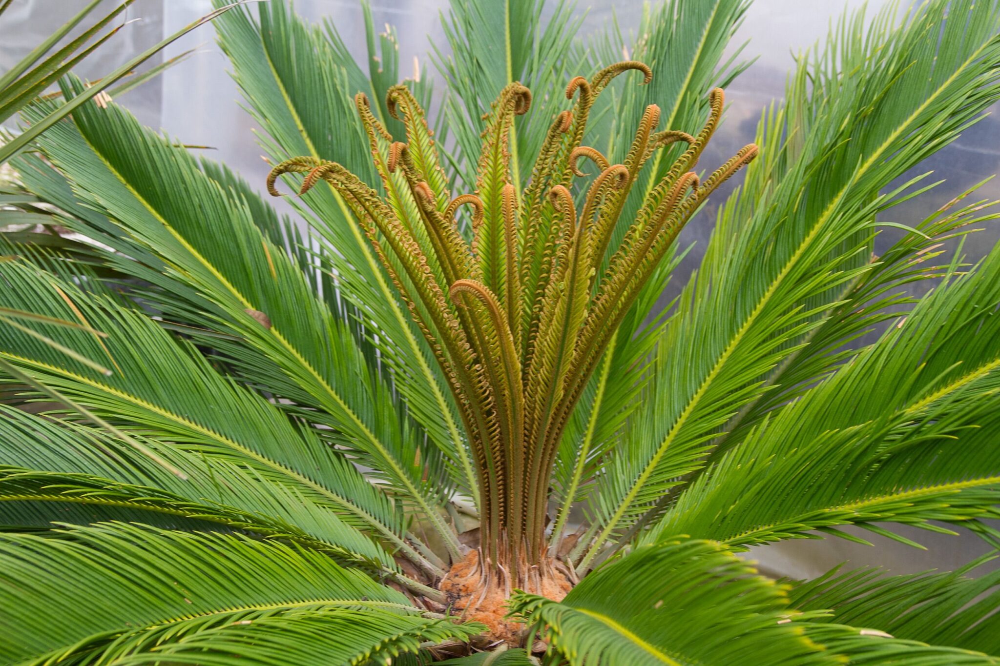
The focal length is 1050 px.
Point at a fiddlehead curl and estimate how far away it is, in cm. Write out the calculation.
Location: (618, 70)
Edges: (590, 81), (648, 67)
Apparent size = √((648 - 590)² + (81 - 67)²) = 60 px
Real size ≈ 6.9 cm
Distance = focal length · real size / apparent size = 1050 · 6.9 / 60 = 120.8 cm
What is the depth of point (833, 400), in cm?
115.3
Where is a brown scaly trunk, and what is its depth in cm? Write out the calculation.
Location: (498, 583)
Edges: (446, 598), (570, 570)
Apparent size = √((570 - 446)² + (598 - 570)²) = 127 px
Real size ≈ 15.6 cm
Distance = focal length · real size / apparent size = 1050 · 15.6 / 127 = 129.0 cm
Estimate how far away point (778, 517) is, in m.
1.087
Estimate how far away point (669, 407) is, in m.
1.385
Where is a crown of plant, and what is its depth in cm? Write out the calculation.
Location: (519, 272)
Edges: (495, 560), (527, 89)
Apparent size = √((527 - 495)² + (560 - 89)²) = 472 px
Real size ≈ 55.1 cm
Distance = focal length · real size / apparent size = 1050 · 55.1 / 472 = 122.6 cm
